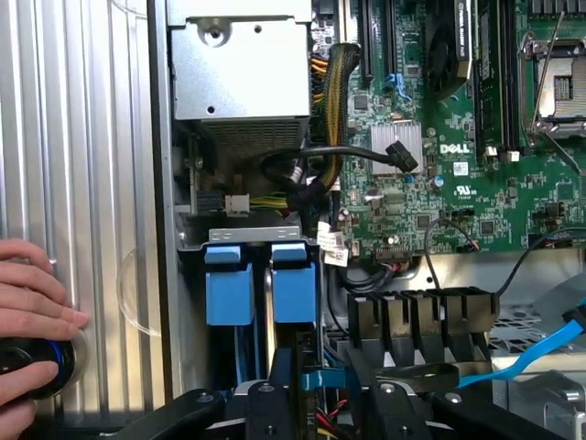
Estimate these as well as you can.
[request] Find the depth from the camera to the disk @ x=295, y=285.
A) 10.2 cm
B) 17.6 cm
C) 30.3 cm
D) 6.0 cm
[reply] B)
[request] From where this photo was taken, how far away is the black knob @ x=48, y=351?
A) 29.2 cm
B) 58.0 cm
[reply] A)
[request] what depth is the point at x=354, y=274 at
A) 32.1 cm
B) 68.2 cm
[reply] A)
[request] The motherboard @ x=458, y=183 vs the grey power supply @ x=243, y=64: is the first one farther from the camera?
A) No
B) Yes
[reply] B)
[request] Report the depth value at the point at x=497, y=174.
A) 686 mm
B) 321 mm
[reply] B)
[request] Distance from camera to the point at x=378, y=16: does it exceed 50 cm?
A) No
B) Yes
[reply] A)
